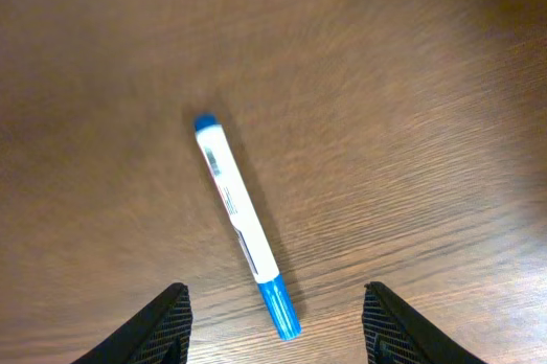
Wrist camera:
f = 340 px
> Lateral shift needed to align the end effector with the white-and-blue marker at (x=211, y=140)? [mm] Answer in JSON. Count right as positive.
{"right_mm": -37}
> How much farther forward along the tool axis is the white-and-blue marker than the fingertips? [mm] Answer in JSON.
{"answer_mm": 108}
